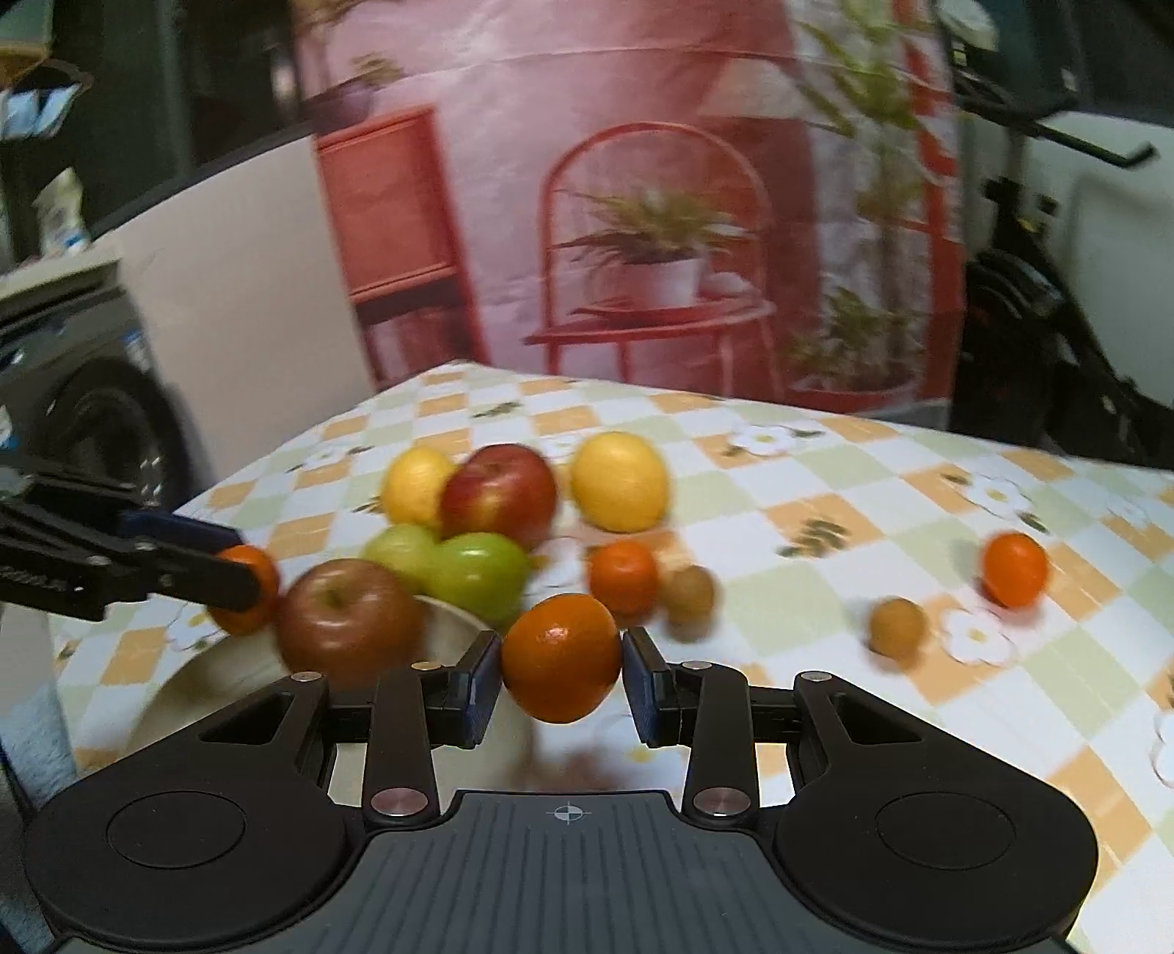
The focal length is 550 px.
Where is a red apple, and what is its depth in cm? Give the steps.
Location: (503, 492)
Edges: (445, 485), (557, 502)
Size in the image = sqrt((557 - 445)**2 + (502 - 485)**2) = 113 px
Real size ~ 6.0 cm
Depth = focal length * real size / size in the image = 550 * 6.0 / 113 = 29.2 cm
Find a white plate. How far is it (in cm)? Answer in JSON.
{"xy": [238, 667], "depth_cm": 23.8}
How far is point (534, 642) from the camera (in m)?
0.136
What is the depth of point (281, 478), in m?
0.472
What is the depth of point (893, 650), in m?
0.193
